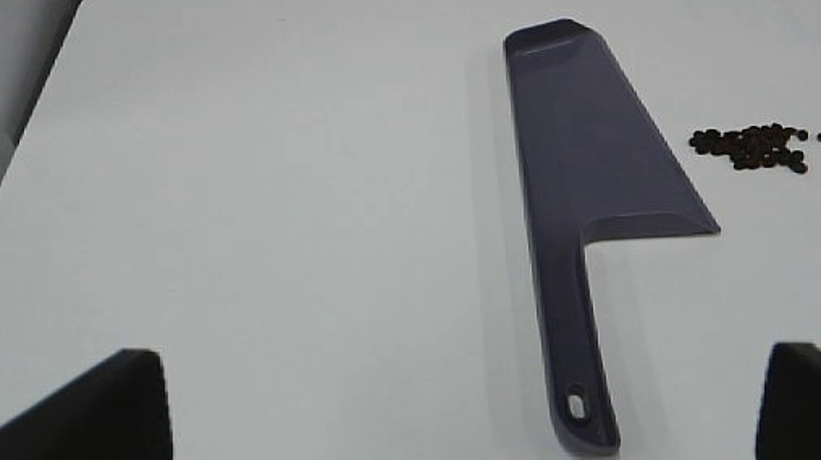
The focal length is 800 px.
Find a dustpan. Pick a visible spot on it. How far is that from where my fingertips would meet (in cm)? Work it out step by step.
Where the fingertips would meet: pixel (463, 402), depth ≈ 12.1 cm
Dustpan: pixel (589, 163), depth ≈ 52.4 cm
Ahead = object depth - fingertip depth = 52.4 - 12.1 = 40.3 cm
Right of the fingertips ≈ 8.2 cm
Down from the fingertips ≈ -5.1 cm
Total distance = √(ahead² + right² + down²) = √(40.3² + 8.2² + (-5.1)²) = 41.4 cm
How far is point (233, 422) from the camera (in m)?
0.403
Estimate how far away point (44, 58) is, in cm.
67.7
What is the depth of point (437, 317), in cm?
44.6
